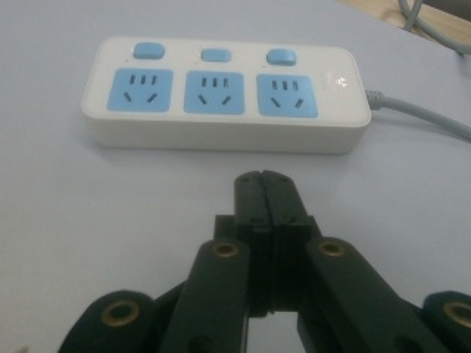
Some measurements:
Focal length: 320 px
Input: If you measured the power strip with a tape, what would you get along its longest side? (Unit: centimeters) Just the number.
Output: 16
Input: Need depth of the power strip from the camera. (Unit: centimeters) Just the number.
Output: 19
